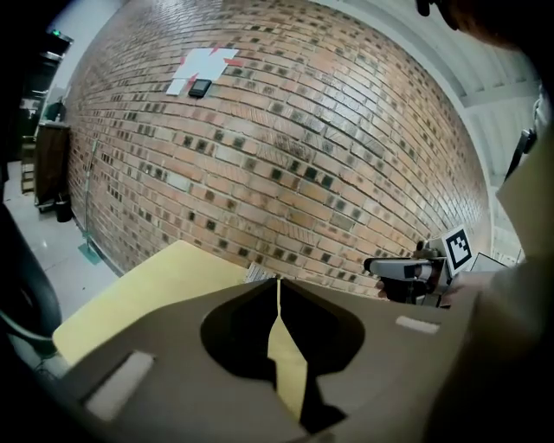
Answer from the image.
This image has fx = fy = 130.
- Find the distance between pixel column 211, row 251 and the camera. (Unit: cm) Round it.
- 57 centimeters
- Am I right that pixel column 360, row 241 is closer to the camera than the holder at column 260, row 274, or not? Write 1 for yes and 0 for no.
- 0
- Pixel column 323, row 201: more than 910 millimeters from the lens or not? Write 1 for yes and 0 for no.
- 0
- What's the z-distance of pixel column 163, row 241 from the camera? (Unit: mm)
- 560 millimeters
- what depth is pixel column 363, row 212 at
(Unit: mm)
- 527 millimeters
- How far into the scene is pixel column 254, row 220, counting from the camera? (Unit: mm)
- 534 millimeters
